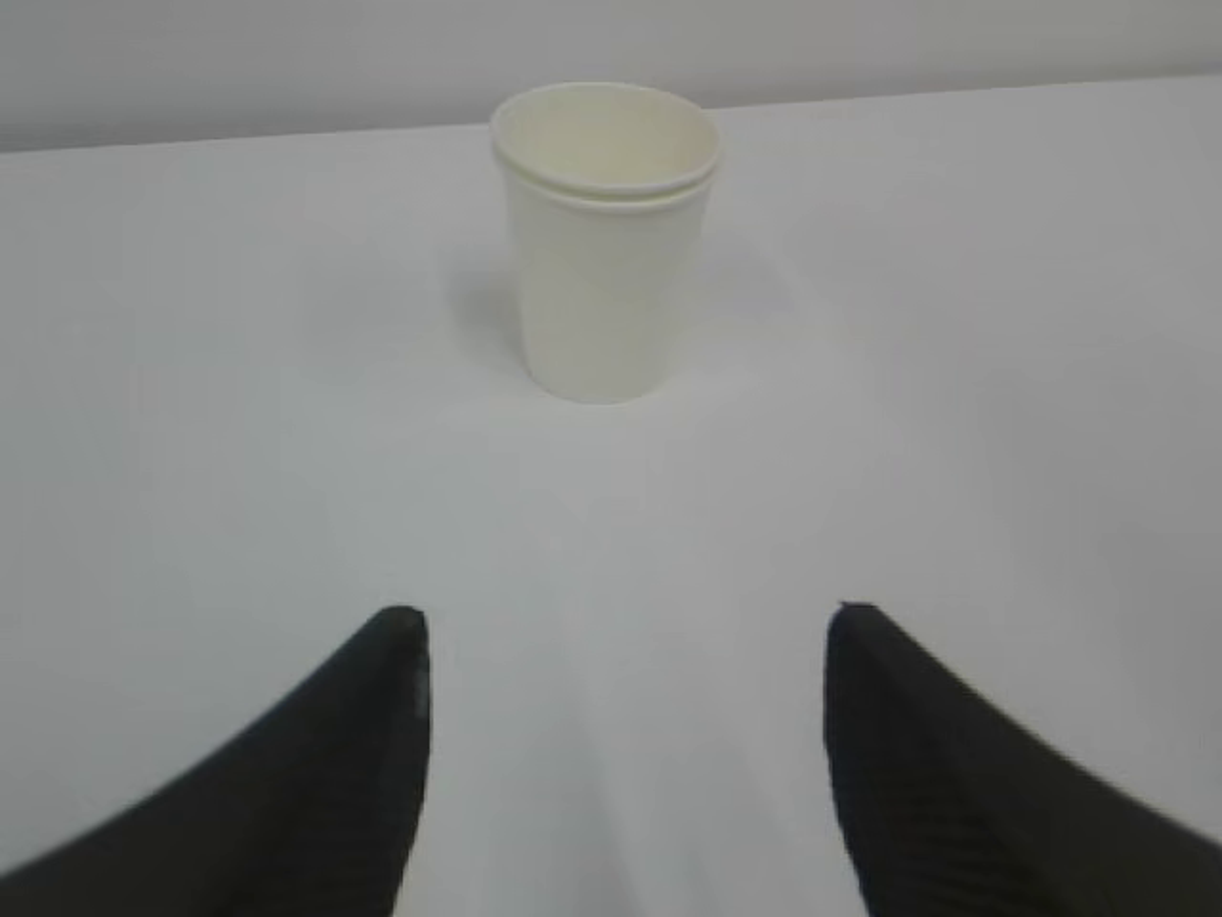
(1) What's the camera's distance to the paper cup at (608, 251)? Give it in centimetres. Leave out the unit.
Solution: 28
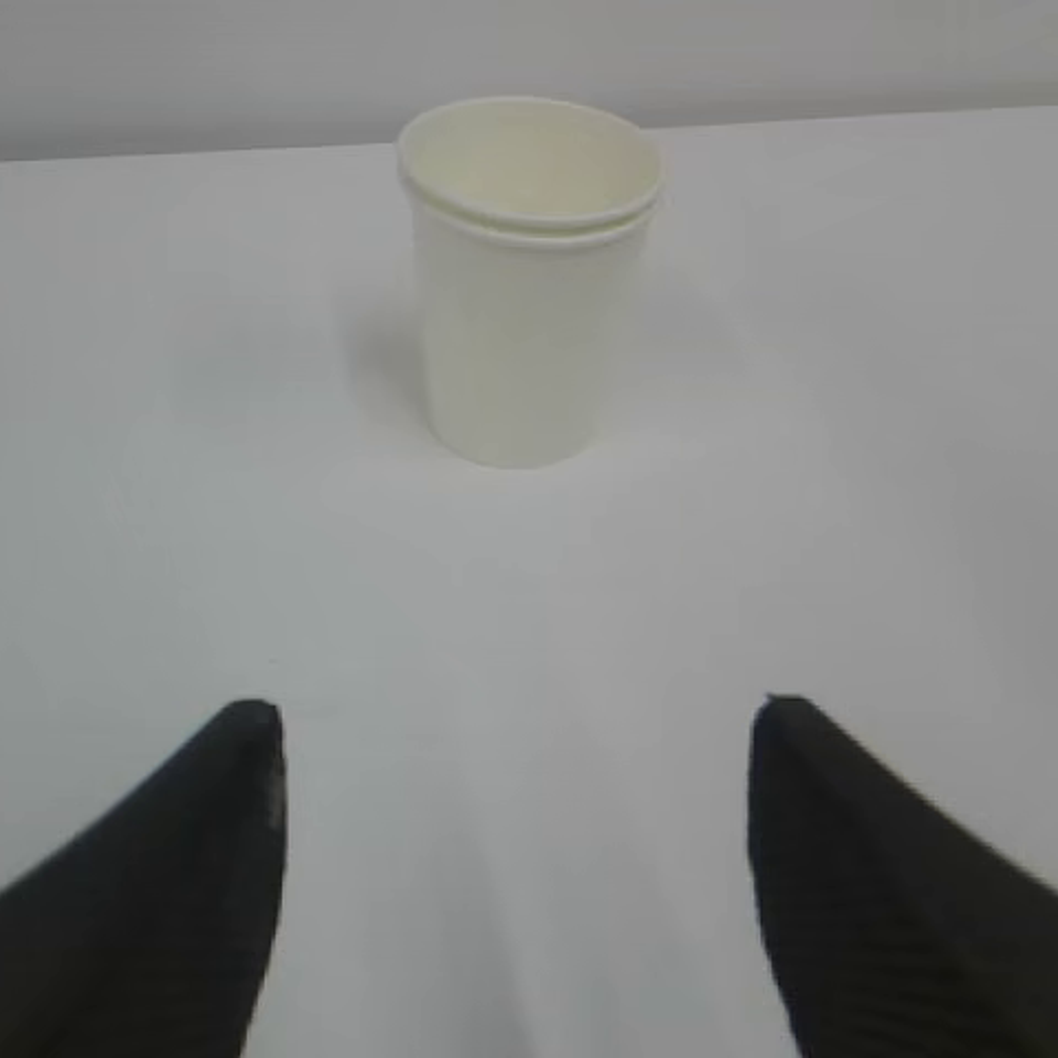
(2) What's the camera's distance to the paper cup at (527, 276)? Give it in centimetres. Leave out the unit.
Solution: 27
